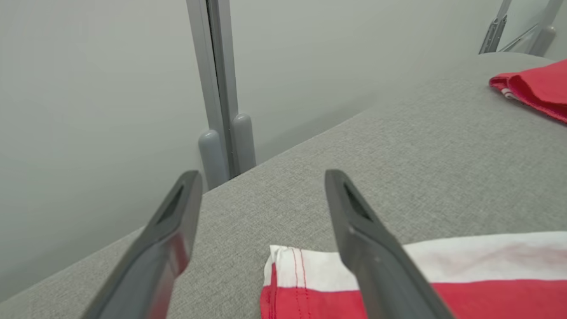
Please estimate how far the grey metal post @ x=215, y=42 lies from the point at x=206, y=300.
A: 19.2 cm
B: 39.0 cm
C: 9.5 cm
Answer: B
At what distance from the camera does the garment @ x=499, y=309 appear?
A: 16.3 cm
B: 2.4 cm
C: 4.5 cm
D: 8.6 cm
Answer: A
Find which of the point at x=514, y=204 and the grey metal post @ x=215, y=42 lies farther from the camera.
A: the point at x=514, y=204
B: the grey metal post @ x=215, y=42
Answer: B
